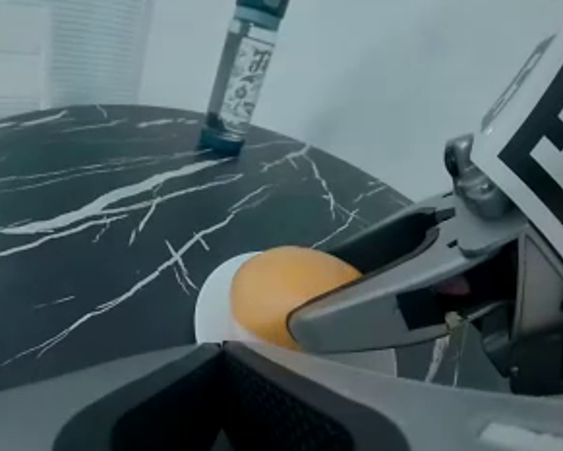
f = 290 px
Question: What's the camera depth reading for the spot at (31, 4) (inches)?
Answer: 18.6 inches

Question: The spot at (146, 190) — depth (inches)?
Answer: 11.1 inches

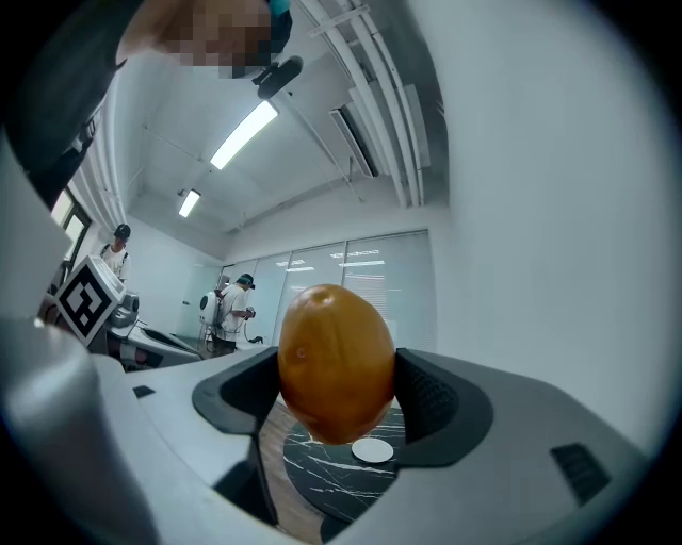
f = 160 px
Question: What's the camera depth reading for the spot at (259, 243) (inches)?
Answer: 142.0 inches

Question: The spot at (450, 316) — depth (inches)?
Answer: 52.6 inches

